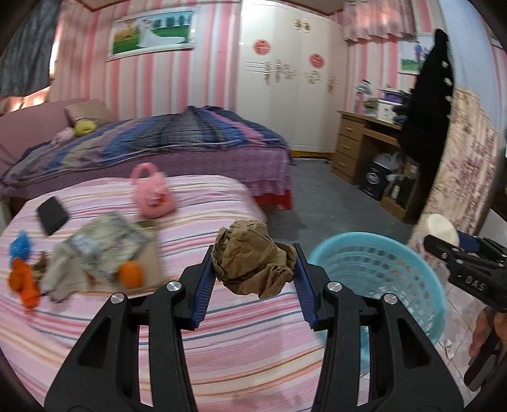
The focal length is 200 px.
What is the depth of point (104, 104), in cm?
197.5
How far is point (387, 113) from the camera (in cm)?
154.7
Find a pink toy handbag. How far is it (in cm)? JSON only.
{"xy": [152, 193], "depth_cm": 30.8}
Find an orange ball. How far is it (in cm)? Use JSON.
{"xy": [130, 274], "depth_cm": 19.6}
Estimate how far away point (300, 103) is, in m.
2.245
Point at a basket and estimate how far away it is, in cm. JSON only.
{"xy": [390, 273], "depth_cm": 30.0}
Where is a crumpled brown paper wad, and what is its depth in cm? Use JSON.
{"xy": [252, 261], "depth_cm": 9.5}
